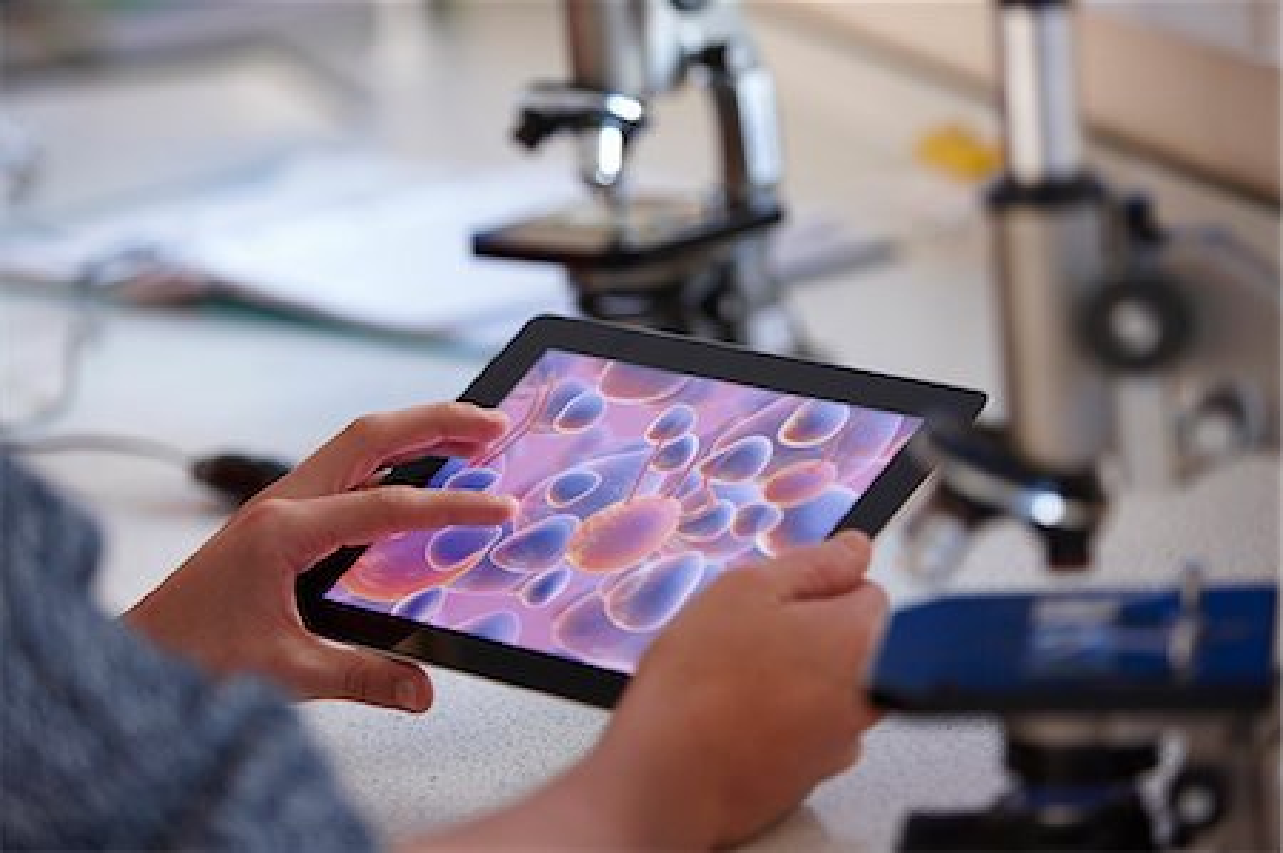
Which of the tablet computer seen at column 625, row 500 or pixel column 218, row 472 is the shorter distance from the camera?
The tablet computer seen at column 625, row 500 is closer.

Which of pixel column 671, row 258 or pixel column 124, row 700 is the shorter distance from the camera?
Pixel column 124, row 700 is closer.

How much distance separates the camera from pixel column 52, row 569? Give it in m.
Approximately 1.50 m.

